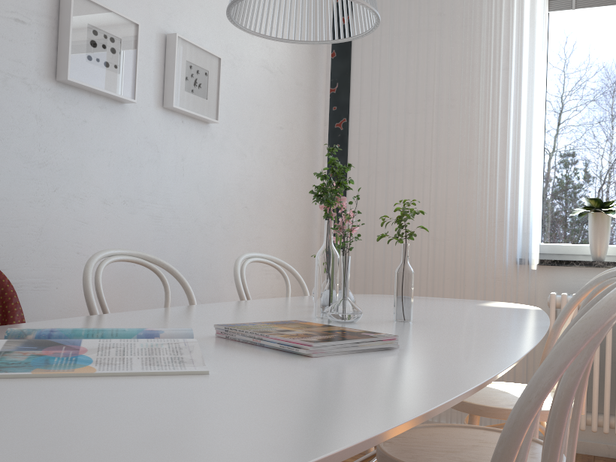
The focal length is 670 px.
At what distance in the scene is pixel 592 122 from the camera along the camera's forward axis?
3.46 meters

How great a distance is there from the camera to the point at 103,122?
86.6 inches

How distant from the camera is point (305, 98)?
3.59 m

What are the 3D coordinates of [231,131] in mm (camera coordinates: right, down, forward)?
(-331, -431, 2921)

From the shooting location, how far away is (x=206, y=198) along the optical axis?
2751mm

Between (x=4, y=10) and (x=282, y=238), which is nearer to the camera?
(x=4, y=10)

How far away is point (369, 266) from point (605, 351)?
1.25 metres

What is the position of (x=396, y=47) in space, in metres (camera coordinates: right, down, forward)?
(0.48, -0.99, 3.59)

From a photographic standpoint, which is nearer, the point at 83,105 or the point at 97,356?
the point at 97,356

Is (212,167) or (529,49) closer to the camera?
(212,167)

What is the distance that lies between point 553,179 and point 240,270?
6.65 feet

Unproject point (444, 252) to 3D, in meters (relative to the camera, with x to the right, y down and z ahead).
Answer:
(0.71, 0.11, 3.45)

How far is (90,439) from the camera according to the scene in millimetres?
542

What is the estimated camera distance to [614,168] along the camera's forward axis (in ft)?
11.2

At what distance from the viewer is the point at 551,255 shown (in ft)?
11.5

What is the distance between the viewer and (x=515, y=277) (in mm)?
3295

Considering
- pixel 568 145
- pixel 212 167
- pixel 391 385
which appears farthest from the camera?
pixel 568 145

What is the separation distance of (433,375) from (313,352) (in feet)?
0.66

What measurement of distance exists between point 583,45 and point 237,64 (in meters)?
1.87

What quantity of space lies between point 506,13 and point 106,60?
210 cm

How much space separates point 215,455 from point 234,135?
2519 millimetres

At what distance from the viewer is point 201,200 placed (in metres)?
2.72

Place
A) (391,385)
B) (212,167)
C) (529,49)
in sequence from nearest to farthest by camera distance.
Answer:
(391,385)
(212,167)
(529,49)
